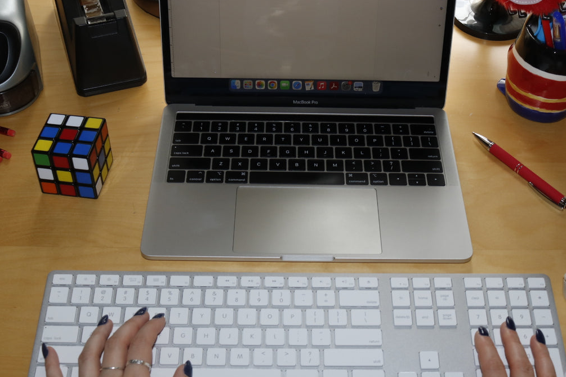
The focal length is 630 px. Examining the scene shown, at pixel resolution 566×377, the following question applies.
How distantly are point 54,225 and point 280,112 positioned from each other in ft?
1.16

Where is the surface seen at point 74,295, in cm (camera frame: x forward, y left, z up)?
(76, 25, -13)

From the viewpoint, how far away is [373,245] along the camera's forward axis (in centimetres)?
81

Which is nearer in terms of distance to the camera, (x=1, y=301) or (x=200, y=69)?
(x=1, y=301)

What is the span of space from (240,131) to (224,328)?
31 cm

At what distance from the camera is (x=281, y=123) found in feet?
3.06

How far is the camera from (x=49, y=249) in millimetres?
822

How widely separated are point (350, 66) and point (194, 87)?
0.75 feet

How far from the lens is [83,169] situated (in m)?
0.84

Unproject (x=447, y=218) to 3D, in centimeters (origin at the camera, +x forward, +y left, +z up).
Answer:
(83, -22, -4)

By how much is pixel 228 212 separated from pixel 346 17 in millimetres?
316

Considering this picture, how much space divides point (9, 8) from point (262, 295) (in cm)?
58

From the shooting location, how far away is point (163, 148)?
2.98ft

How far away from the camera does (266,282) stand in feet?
2.51

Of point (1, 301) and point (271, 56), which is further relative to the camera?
point (271, 56)

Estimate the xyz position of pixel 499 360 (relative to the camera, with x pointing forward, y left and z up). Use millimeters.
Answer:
(689, -241, -192)

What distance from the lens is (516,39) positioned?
0.95 m

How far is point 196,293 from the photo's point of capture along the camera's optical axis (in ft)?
2.48

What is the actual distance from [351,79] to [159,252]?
371 millimetres

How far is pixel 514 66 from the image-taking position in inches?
36.8
